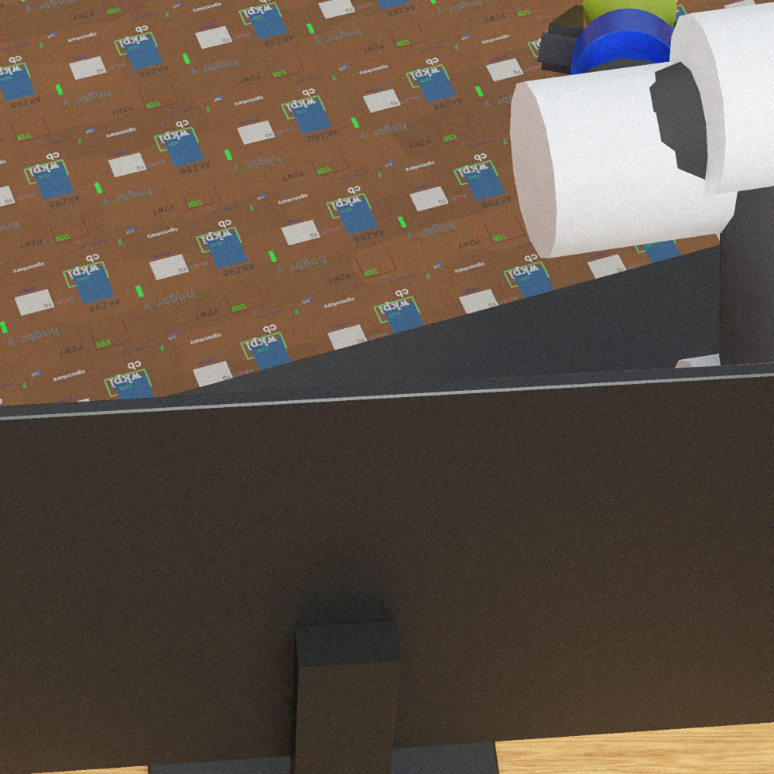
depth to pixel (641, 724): 162 centimetres
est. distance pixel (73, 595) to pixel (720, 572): 35 centimetres
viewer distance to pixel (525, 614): 150 centimetres
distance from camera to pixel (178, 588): 144 centimetres
